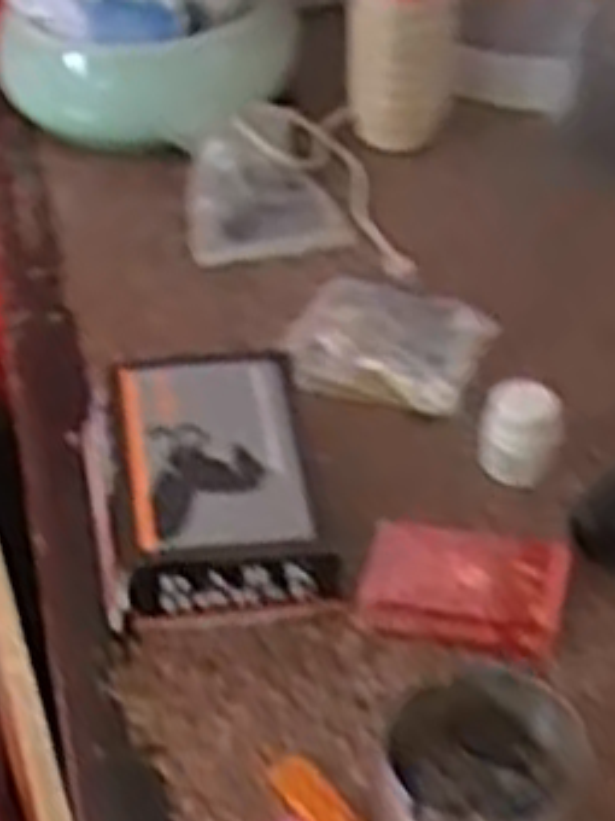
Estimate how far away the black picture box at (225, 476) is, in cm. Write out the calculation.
Edges: (187, 356), (227, 620)
Actual size ≈ 13.5 cm
Size in the image = sqrt((227 - 187)^2 + (620 - 356)^2) = 267 px
Focal length ≈ 1570 px
Depth = focal length * actual size / size in the image = 1570 * 13.5 / 267 = 79.4 cm
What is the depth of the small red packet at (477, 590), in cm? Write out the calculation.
Edges: (363, 567), (564, 605)
Actual size ≈ 9.7 cm
Size in the image = sqrt((564 - 363)^2 + (605 - 567)^2) = 205 px
Depth = focal length * actual size / size in the image = 1570 * 9.7 / 205 = 74.3 cm
